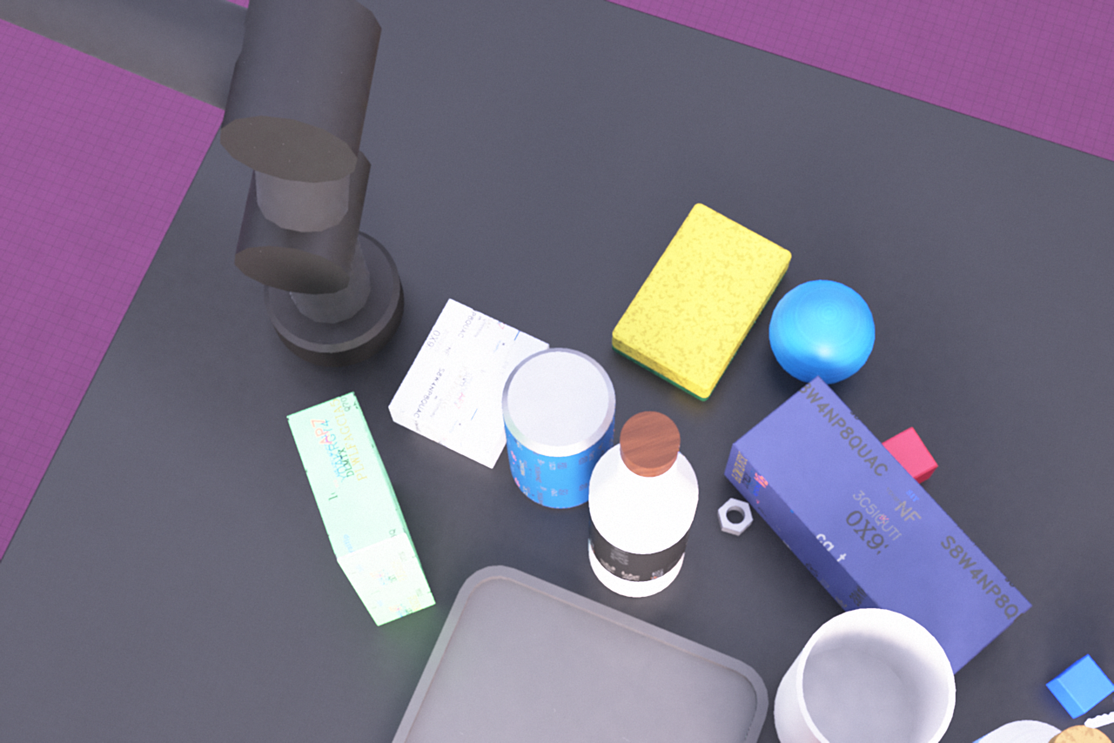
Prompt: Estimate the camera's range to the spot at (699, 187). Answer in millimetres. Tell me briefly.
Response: 1110 mm.

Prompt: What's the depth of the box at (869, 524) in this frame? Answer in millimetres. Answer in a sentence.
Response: I'd say 958 mm.

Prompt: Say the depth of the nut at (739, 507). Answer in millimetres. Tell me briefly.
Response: Roughly 1024 mm.

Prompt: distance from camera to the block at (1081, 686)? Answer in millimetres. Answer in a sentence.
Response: Its depth is about 965 mm.

